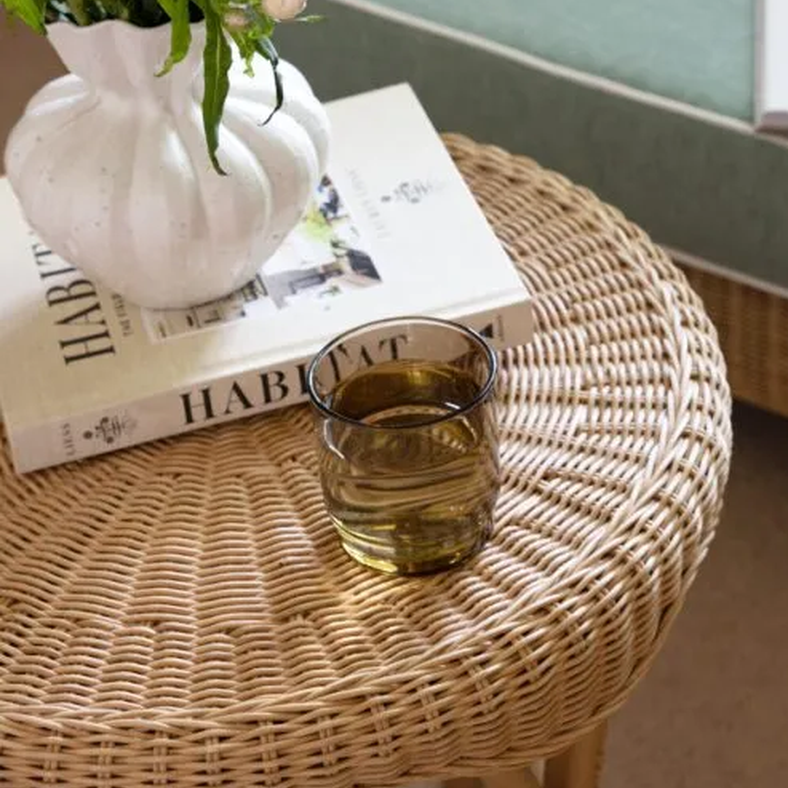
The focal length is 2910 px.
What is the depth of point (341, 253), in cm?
134.0
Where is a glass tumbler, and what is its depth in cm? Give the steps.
Location: (408, 441)
Edge pixels: (398, 323), (417, 573)
Size in pixels = √((417 - 398)² + (573 - 323)²) = 251 px
Actual size ≈ 10.2 cm
Depth = focal length · actual size / size in pixels = 2910 · 10.2 / 251 = 118.3 cm
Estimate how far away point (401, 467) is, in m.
1.18
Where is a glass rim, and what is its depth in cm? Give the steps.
Location: (411, 322)
Edge pixels: (302, 381), (496, 360)
Size in pixels = √((496 - 302)² + (381 - 360)²) = 195 px
Actual size ≈ 7.9 cm
Depth = focal length · actual size / size in pixels = 2910 · 7.9 / 195 = 117.9 cm
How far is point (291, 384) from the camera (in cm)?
128.2
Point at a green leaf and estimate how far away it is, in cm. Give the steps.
Location: (214, 83)
Edge pixels: (214, 13), (216, 171)
Size in pixels = √((216 - 214)² + (171 - 13)²) = 158 px
Actual size ≈ 6.5 cm
Depth = focal length · actual size / size in pixels = 2910 · 6.5 / 158 = 119.7 cm
